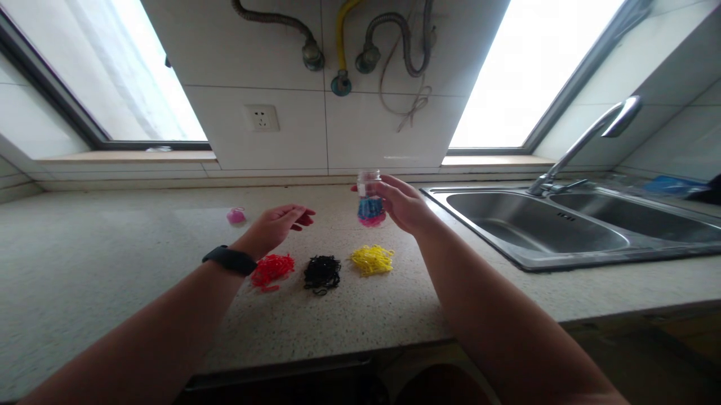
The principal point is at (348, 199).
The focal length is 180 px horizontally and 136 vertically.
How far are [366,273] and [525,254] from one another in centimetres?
33.7

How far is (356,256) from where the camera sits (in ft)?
1.09

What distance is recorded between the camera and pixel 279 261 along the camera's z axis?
0.31 meters

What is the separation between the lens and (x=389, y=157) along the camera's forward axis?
628mm

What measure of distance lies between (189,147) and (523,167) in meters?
1.43

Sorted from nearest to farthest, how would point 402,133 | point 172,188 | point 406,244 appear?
point 406,244 < point 402,133 < point 172,188

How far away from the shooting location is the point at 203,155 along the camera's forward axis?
633mm

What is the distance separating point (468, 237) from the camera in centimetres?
40.9

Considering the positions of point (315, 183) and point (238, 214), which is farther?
point (315, 183)

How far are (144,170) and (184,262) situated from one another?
1.798 ft

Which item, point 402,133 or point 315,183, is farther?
point 315,183

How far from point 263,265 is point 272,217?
0.386ft

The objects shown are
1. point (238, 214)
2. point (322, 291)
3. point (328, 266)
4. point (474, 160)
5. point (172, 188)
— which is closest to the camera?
point (322, 291)

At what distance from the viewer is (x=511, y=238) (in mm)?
701

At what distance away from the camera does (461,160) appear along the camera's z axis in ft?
2.35

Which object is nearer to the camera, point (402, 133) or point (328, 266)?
point (328, 266)

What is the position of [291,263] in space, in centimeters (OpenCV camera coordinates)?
(-10.4, 15.4, 32.0)

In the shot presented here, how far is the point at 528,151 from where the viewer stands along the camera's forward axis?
86.6 cm

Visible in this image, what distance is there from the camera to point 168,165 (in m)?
0.59

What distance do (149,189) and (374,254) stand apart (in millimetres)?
835

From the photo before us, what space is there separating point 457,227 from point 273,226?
0.43 metres

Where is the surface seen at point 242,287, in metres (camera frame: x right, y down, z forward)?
(-0.169, 0.186, 0.280)

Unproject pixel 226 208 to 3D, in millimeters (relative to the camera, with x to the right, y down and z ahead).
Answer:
(-345, 33, 498)
